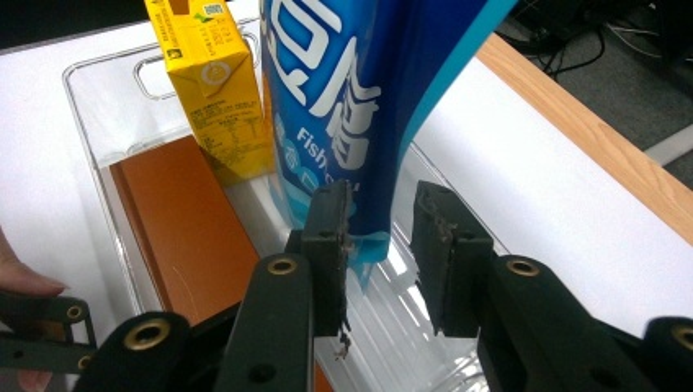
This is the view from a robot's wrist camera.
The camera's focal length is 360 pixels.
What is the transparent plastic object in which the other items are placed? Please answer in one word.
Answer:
Tray
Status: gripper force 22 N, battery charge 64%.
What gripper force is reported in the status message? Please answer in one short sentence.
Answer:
The reported gripper force is 22 N.
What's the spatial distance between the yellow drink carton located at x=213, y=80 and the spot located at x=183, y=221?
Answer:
~7.3 cm
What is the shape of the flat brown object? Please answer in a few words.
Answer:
Flat and rectangular
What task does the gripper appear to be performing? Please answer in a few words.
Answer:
Grasping a blue package
